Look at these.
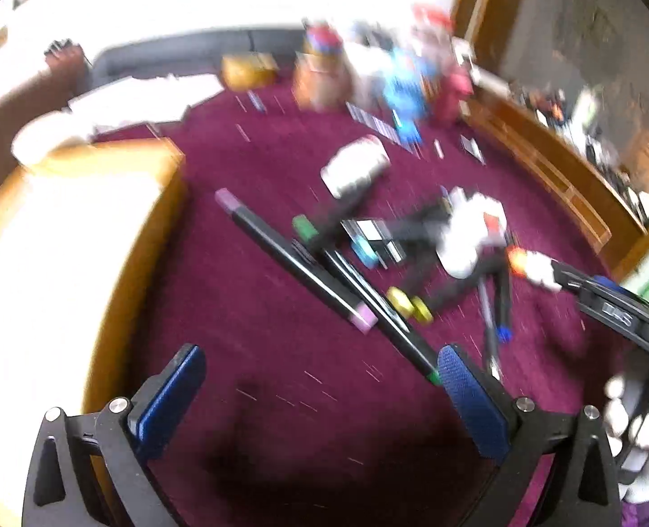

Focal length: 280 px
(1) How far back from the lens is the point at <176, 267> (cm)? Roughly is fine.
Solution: approx. 18 centimetres
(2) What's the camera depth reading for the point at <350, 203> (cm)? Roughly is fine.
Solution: approx. 22 centimetres
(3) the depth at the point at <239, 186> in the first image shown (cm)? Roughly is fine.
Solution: approx. 25 centimetres
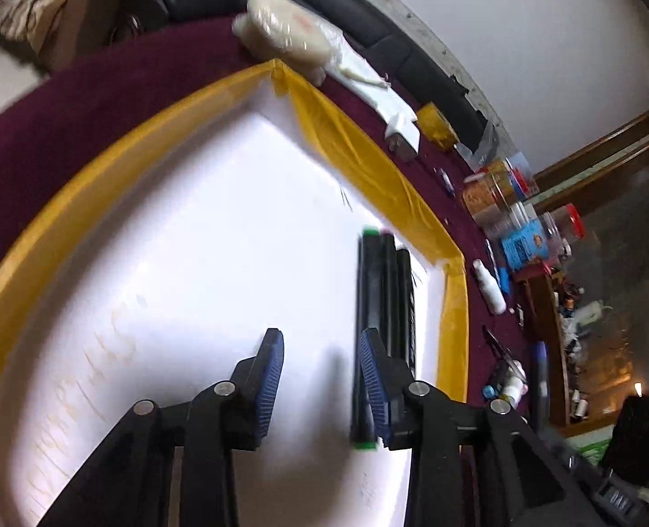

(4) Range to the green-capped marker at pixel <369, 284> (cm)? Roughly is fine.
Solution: approx. 17 centimetres
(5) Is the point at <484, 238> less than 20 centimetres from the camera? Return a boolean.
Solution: false
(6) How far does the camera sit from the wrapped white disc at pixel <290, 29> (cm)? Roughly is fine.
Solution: approx. 19 centimetres
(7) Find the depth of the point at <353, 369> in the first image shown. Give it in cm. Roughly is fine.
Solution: approx. 16 centimetres
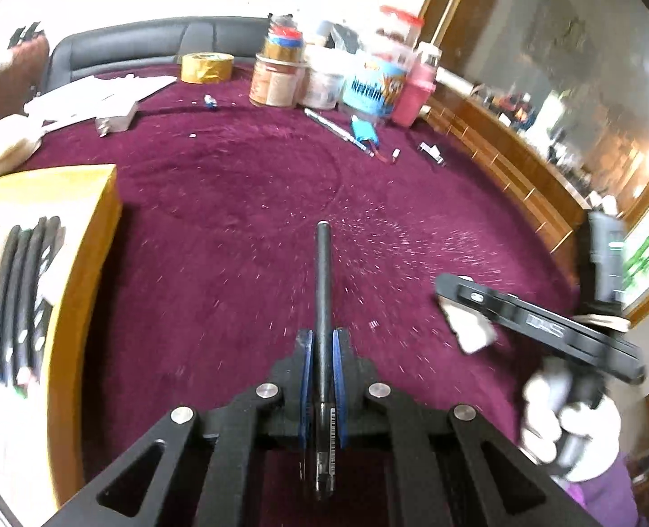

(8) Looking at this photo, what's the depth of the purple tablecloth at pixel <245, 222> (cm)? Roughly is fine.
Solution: approx. 22 centimetres
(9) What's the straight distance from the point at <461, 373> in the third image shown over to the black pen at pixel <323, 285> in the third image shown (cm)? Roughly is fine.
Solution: approx. 15 centimetres
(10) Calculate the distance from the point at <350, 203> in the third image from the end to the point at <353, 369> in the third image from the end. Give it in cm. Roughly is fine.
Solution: approx. 13 centimetres
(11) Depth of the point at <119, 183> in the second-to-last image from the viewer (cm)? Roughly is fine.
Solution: approx. 8 centimetres
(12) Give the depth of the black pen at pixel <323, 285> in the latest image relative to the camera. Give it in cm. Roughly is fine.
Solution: approx. 13 centimetres
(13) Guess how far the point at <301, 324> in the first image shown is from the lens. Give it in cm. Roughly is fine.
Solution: approx. 17 centimetres
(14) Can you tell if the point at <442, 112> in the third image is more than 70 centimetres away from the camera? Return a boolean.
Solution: true
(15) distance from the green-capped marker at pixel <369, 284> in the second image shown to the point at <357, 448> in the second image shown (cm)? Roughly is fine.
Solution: approx. 10 centimetres
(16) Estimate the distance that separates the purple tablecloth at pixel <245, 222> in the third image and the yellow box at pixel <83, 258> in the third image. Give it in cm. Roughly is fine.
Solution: approx. 13 centimetres
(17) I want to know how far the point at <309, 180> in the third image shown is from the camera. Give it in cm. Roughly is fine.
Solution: approx. 29 centimetres
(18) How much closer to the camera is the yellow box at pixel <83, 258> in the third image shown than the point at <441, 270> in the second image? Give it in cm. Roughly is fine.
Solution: 13 centimetres
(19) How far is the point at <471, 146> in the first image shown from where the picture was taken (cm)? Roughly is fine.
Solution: approx. 43 centimetres
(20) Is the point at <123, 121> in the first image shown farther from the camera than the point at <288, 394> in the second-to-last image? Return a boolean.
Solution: true
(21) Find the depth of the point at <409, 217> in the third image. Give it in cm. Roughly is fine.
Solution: approx. 30 centimetres
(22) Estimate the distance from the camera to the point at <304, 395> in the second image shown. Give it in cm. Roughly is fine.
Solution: approx. 13 centimetres
